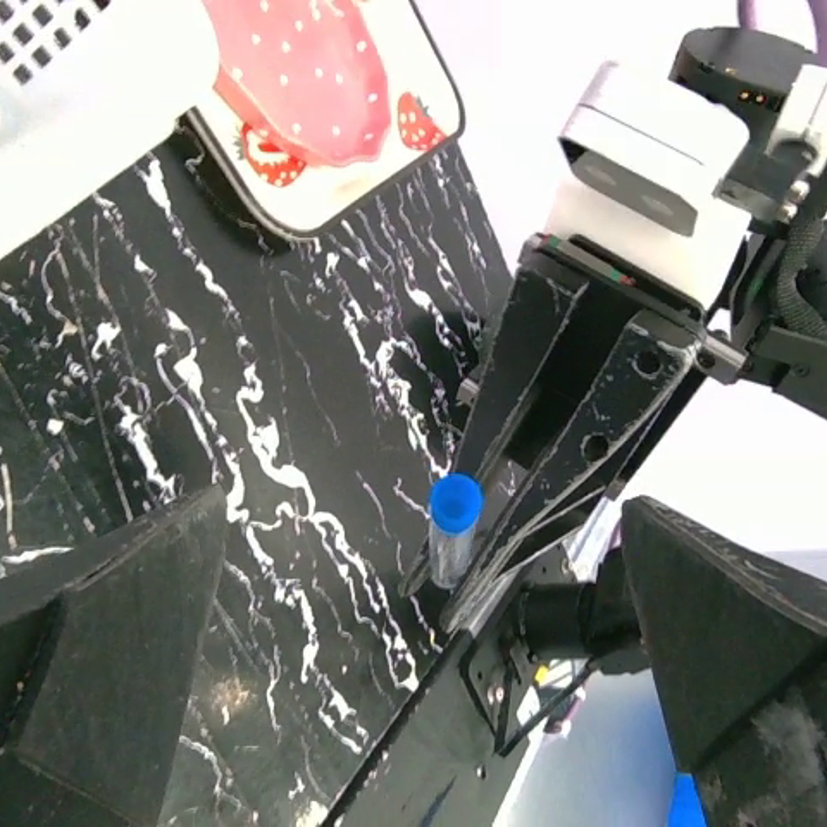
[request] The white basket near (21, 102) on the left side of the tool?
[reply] Yes
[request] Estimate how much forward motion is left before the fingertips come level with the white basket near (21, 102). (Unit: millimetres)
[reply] 240 mm
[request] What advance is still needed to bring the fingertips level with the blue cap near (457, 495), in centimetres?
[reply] 1.1 cm
